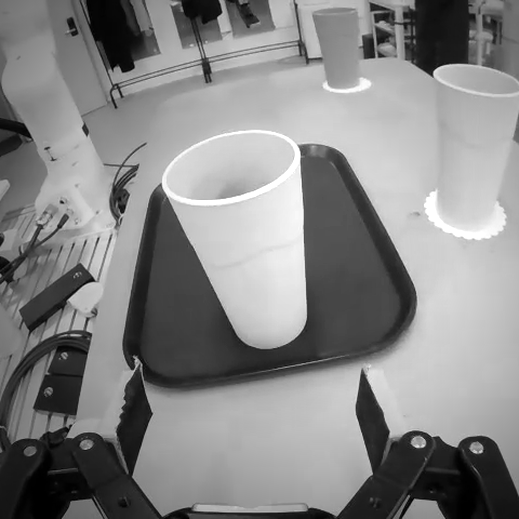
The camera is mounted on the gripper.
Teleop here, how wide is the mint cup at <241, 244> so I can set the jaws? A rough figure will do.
About 0.07 meters.
